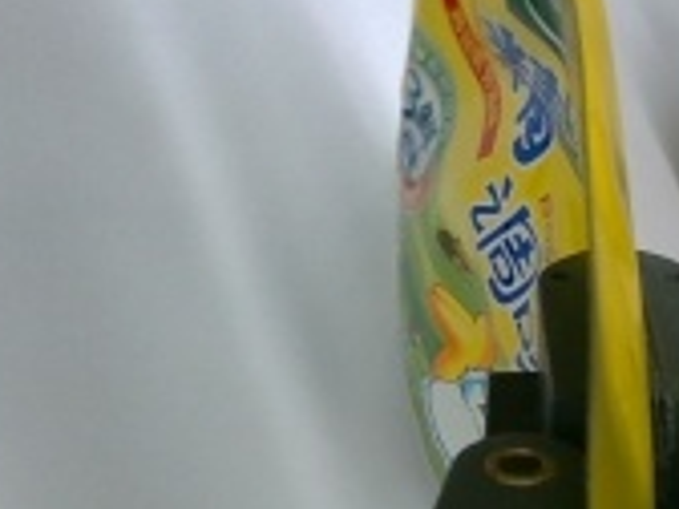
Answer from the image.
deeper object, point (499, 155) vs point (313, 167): point (313, 167)
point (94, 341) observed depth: 26.2 centimetres
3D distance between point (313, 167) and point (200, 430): 8.2 centimetres
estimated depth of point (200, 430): 25.2 centimetres
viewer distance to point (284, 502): 24.4 centimetres
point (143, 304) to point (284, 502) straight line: 6.9 centimetres
